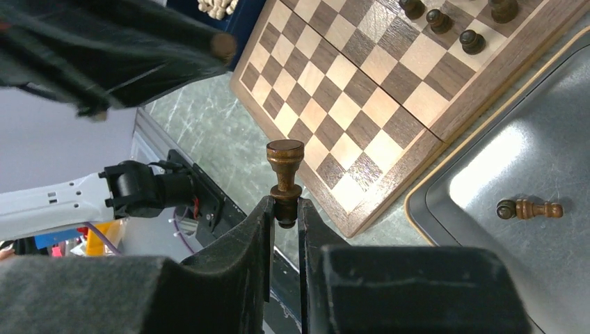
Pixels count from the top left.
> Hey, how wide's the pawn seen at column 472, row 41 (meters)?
0.018
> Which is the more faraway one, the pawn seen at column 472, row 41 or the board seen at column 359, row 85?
board
